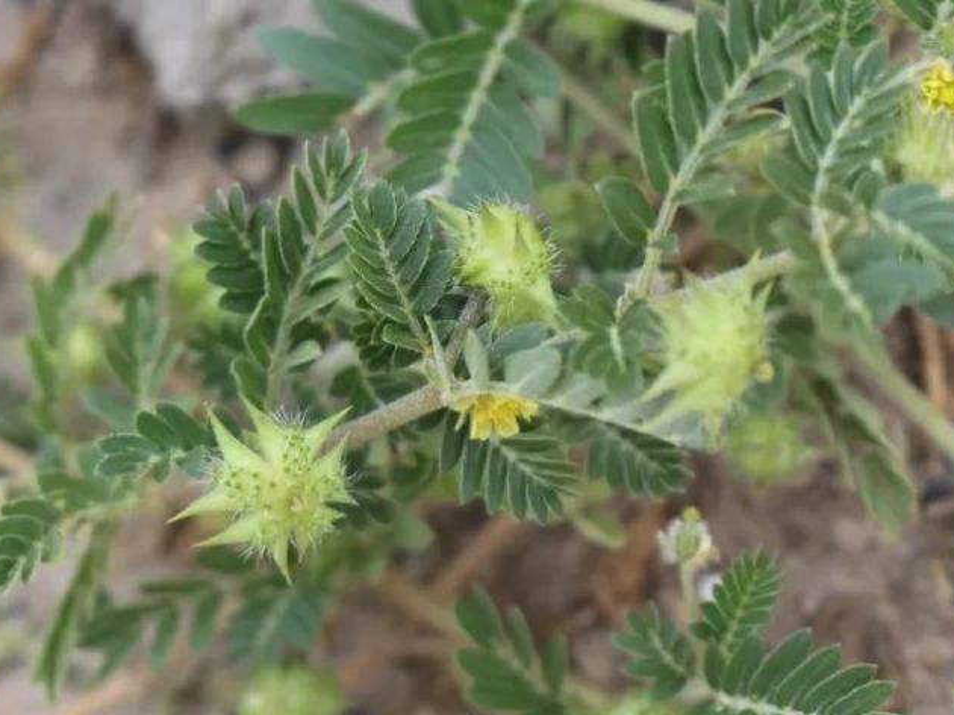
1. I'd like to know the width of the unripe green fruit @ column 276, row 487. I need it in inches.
0.5 in
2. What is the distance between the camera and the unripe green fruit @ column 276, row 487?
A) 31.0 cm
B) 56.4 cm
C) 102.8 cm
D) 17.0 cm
D
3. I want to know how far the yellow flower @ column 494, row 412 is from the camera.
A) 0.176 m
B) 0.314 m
A
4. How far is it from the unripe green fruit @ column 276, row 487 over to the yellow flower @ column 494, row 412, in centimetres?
1.8 cm
